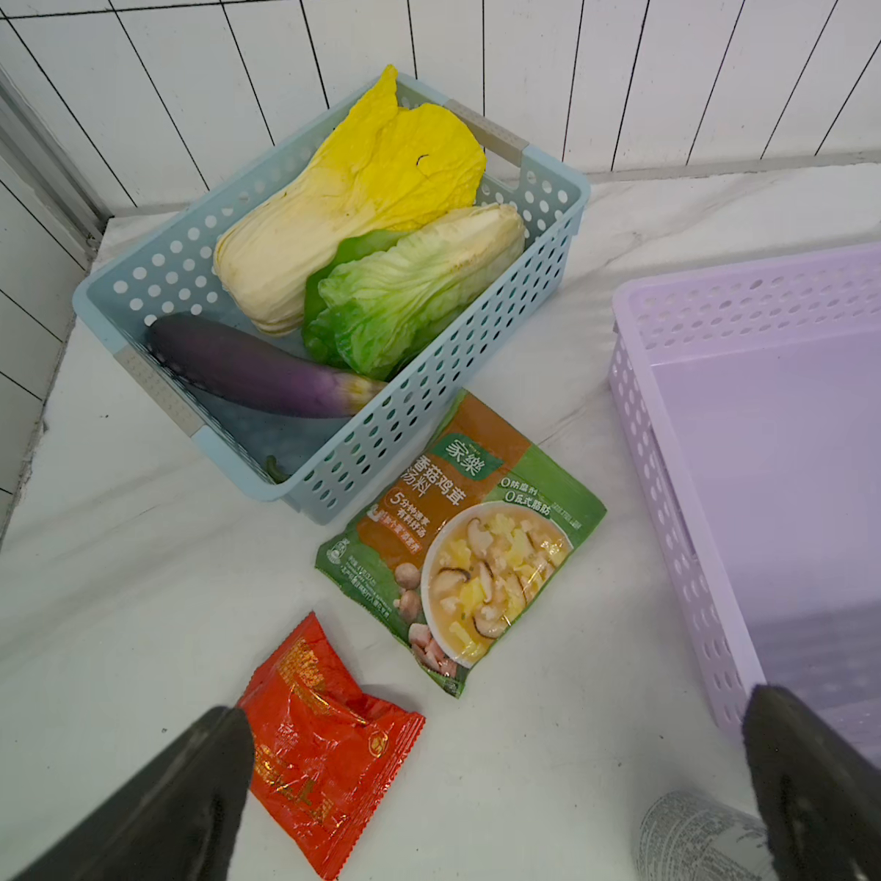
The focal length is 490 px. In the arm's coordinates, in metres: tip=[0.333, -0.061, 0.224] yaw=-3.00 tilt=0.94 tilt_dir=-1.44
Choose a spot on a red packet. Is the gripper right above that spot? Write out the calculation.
Red packet: pixel (329, 739)
Where the gripper would land: (467, 715)
Offset right in the picture ~ -0.075 m
Offset up in the picture ~ -0.010 m
Picture right, in the arm's axes = (cos(yaw), sin(yaw)) = (cos(-3.00), sin(-3.00)) = (-0.990, -0.141)
Picture up, in the arm's axes = (-sin(yaw), cos(yaw)) = (0.141, -0.990)
Move = offset right * picture right + offset up * picture up = -0.075 * (-0.990, -0.141) + (-0.010) * (0.141, -0.990) = (0.073, 0.020) m
New position = tip + move = (0.333, -0.061) + (0.073, 0.020) = (0.406, -0.041) m
Length of the move = sqrt(0.073**2 + 0.020**2) = 0.076 m
Lined up (within 0.02 m)? 0.076 >= 0.02, so no
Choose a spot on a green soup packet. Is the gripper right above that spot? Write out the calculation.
Green soup packet: pixel (465, 541)
Where the gripper would land: (467, 715)
Offset right in the picture ~ -0.001 m
Offset up in the picture ~ 0.092 m
Picture right, in the arm's axes = (cos(yaw), sin(yaw)) = (cos(-3.00), sin(-3.00)) = (-0.990, -0.141)
Picture up, in the arm's axes = (-sin(yaw), cos(yaw)) = (0.141, -0.990)
Move = offset right * picture right + offset up * picture up = -0.001 * (-0.990, -0.141) + 0.092 * (0.141, -0.990) = (0.014, -0.091) m
New position = tip + move = (0.333, -0.061) + (0.014, -0.091) = (0.347, -0.152) m
Length of the move = sqrt(0.014**2 + (-0.091)**2) = 0.092 m
Lined up (within 0.02 m)? 0.092 >= 0.02, so no
